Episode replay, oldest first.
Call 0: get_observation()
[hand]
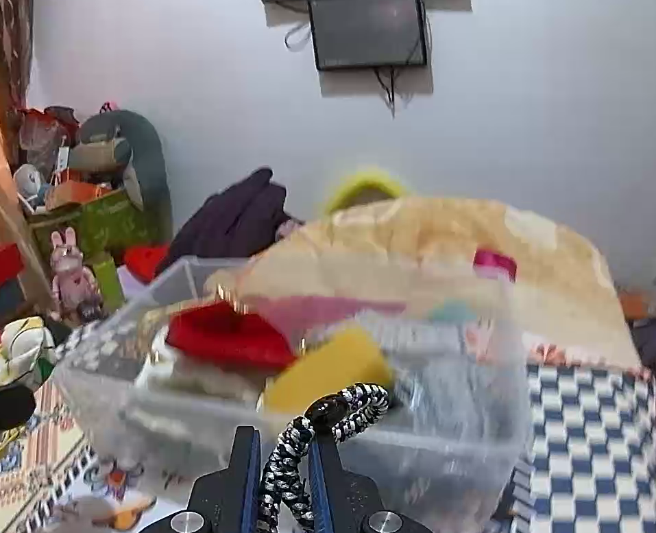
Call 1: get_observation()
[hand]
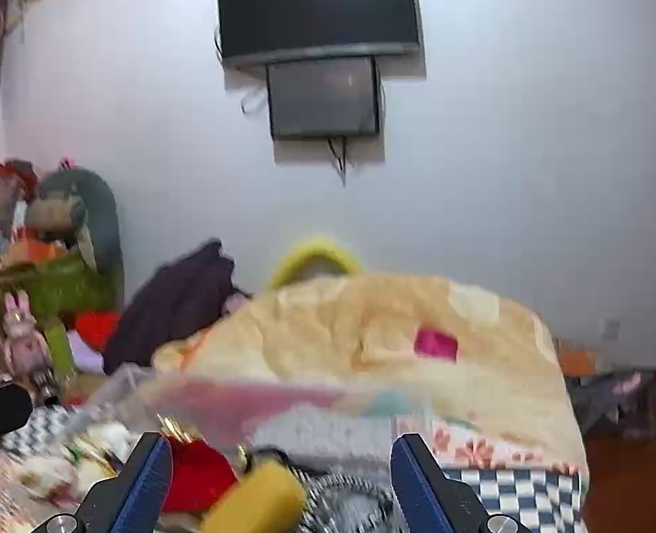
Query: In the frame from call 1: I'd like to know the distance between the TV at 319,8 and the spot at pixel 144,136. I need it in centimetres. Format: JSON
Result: {"value_cm": 89}
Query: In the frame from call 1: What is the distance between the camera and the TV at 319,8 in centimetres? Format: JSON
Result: {"value_cm": 135}
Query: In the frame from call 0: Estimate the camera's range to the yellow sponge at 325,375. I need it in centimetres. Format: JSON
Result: {"value_cm": 19}
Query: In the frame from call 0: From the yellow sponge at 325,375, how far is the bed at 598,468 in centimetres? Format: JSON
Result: {"value_cm": 18}
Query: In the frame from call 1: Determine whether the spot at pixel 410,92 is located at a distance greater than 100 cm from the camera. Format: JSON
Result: {"value": true}
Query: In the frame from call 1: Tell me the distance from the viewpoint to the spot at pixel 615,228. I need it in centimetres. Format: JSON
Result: {"value_cm": 144}
